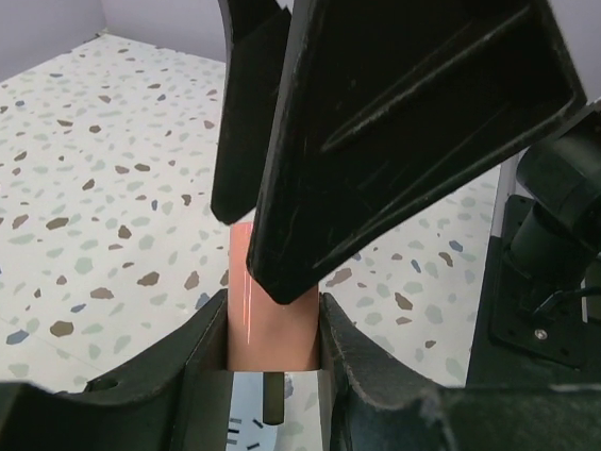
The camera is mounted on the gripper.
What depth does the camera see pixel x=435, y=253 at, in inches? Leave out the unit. 16.1
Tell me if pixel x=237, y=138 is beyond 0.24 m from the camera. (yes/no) no
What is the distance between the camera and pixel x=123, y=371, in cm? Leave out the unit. 7.9
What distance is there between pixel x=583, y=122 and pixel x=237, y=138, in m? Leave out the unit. 0.264
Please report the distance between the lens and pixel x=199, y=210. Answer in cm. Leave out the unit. 43.7
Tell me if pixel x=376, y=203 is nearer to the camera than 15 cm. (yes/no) yes
